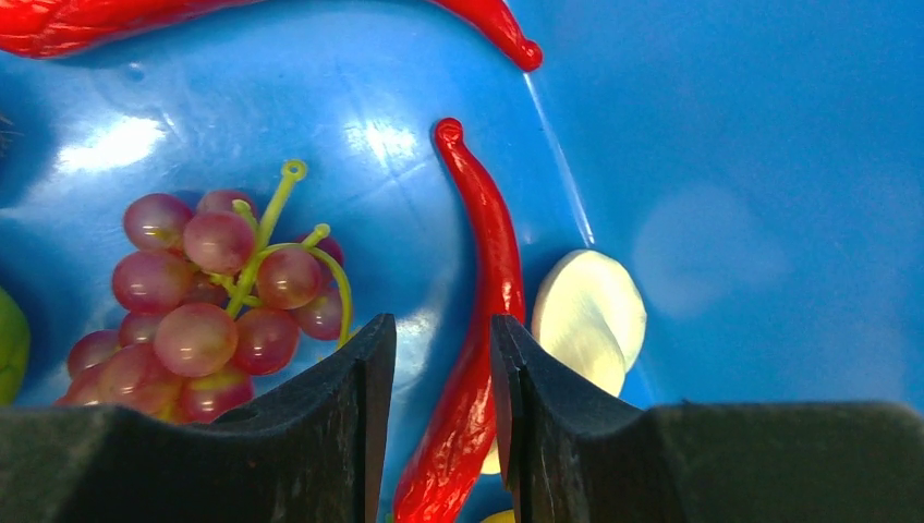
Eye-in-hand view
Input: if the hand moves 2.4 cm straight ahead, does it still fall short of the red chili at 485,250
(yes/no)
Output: Yes
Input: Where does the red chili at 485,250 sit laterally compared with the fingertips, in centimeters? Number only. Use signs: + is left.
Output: -1.5
